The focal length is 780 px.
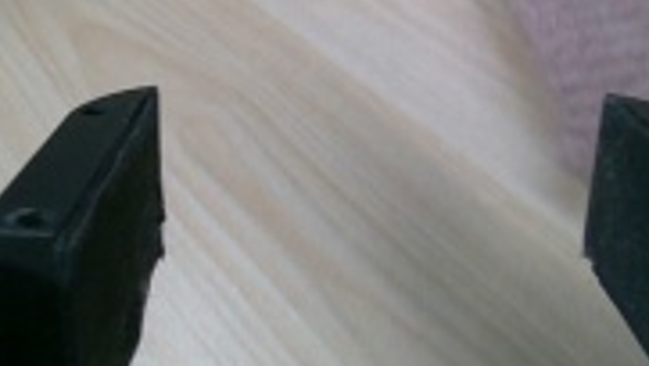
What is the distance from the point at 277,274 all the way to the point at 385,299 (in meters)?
0.025

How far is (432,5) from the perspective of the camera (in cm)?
18.2

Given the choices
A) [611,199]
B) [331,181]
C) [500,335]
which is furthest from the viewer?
[331,181]

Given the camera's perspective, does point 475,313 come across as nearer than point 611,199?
No

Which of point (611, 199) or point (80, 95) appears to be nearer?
point (611, 199)

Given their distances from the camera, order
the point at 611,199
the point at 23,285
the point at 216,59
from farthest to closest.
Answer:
the point at 216,59 → the point at 611,199 → the point at 23,285

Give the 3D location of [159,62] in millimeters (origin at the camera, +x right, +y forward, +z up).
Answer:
(-44, 203, 32)

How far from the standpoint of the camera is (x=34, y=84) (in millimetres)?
215

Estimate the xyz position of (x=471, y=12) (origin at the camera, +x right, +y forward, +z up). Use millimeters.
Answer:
(34, 178, 39)

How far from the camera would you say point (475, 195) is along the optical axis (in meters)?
0.163

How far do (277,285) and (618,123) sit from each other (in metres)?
0.093

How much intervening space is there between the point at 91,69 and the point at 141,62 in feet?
0.052

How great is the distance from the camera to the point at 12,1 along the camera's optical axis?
0.230m

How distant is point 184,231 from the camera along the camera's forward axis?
183mm

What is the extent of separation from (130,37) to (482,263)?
0.369 feet

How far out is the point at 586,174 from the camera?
5.98 inches

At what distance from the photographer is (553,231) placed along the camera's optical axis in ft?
0.512

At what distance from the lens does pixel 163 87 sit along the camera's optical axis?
20.0 centimetres

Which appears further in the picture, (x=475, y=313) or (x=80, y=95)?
(x=80, y=95)

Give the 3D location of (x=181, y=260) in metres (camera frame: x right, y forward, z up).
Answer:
(-0.033, 0.181, -0.017)

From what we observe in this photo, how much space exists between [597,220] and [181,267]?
0.103m

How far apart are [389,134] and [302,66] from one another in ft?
0.096

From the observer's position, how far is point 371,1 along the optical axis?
0.617 ft
